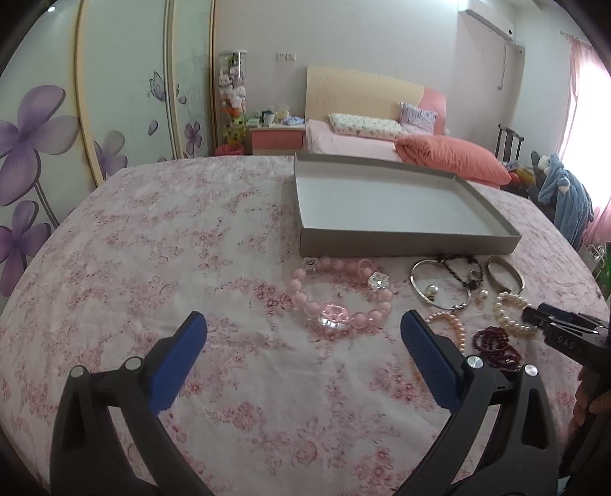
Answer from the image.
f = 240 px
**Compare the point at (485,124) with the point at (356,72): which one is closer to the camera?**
the point at (356,72)

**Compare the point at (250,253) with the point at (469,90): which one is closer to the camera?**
the point at (250,253)

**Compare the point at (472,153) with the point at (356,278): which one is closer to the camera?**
the point at (356,278)

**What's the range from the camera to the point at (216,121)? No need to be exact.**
1.9 m

